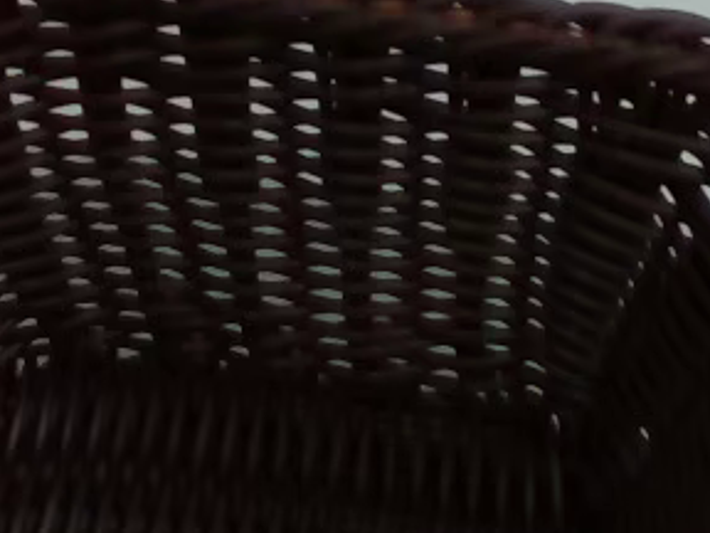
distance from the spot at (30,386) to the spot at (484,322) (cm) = 10.6
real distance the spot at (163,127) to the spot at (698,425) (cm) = 11.7
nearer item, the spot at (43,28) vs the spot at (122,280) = spot at (43,28)
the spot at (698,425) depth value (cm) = 26.3
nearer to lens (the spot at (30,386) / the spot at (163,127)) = spot at (163,127)
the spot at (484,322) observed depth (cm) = 31.6
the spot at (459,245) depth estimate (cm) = 29.9
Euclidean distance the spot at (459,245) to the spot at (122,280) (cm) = 7.8
